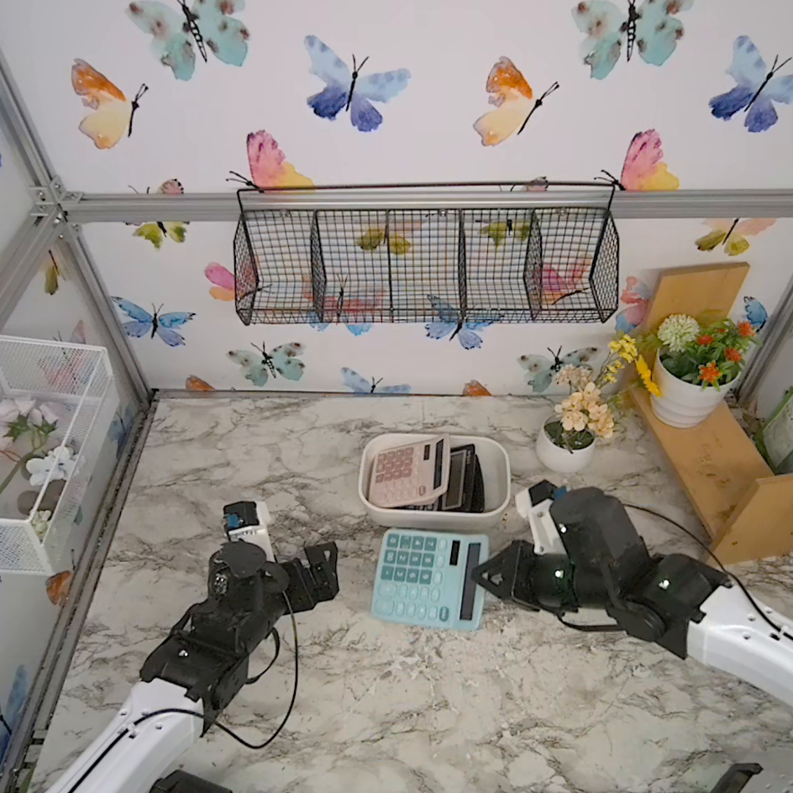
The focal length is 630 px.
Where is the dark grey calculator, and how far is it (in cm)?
(465, 486), 101.3 cm
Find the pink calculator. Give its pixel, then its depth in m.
(412, 472), 1.042 m
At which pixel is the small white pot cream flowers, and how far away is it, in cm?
(569, 439), 109.0 cm
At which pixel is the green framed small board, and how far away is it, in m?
(790, 426), 1.129 m
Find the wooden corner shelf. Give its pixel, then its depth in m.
(723, 473), 1.027 m
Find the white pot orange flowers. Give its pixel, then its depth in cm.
(695, 362), 100.5 cm
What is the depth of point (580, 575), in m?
0.647
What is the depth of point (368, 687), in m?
0.877
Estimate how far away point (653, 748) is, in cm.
82.9
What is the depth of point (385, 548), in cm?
83.2
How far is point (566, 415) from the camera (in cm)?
98.0
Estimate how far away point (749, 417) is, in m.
1.241
